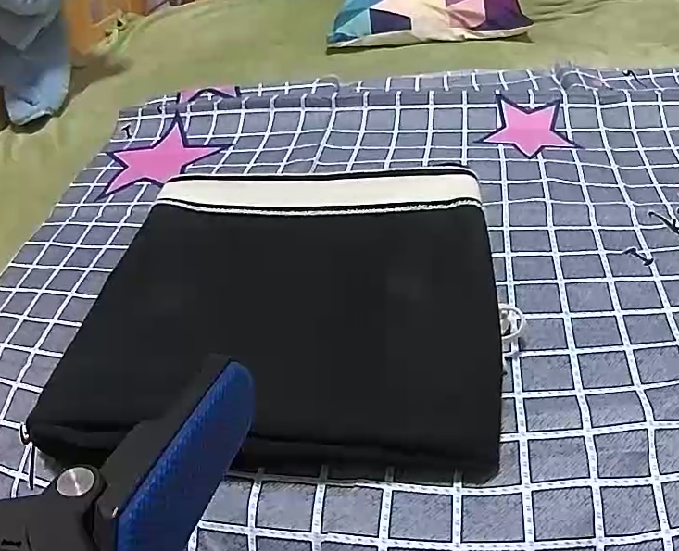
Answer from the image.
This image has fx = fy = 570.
1. Identify whichever of pixel <641, 8> and pixel <519, 309> lies farther from the camera.
pixel <641, 8>
2. What's the distance from my viewpoint to pixel <634, 500>? A rough figure will do.
30 cm
3. Is pixel <625, 157> more in the foreground than pixel <622, 415>? Reply YES or NO.
NO
4. Estimate the camera's range to pixel <468, 409>. A rough figure will do.
34 cm
